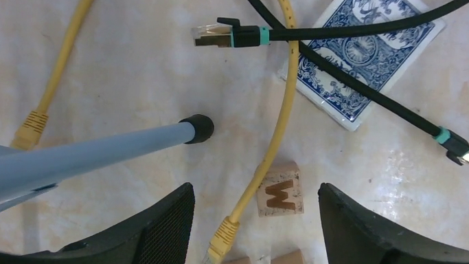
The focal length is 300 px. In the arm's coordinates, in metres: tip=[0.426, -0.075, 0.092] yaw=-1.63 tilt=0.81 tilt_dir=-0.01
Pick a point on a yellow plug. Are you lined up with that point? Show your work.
Yellow plug: at (28, 133)
Going straight down, the gripper lands at: (260, 180)
Offset right in the image ≈ -0.159 m
Offset up in the image ≈ 0.030 m
Image right, in the arm's axes = (cos(yaw), sin(yaw)) = (cos(-1.63), sin(-1.63)) = (-0.059, -0.998)
Image up, in the arm's axes = (-sin(yaw), cos(yaw)) = (0.998, -0.059)
Move = offset right × image right + offset up × image up = -0.159 × (-0.059, -0.998) + 0.030 × (0.998, -0.059) = (0.039, 0.157) m
New position = tip + move = (0.426, -0.075) + (0.039, 0.157) = (0.465, 0.082) m
Length of the move = √(0.039² + 0.157²) = 0.162 m
Lined up (within 0.02 m)? 0.162 ≥ 0.02, so no
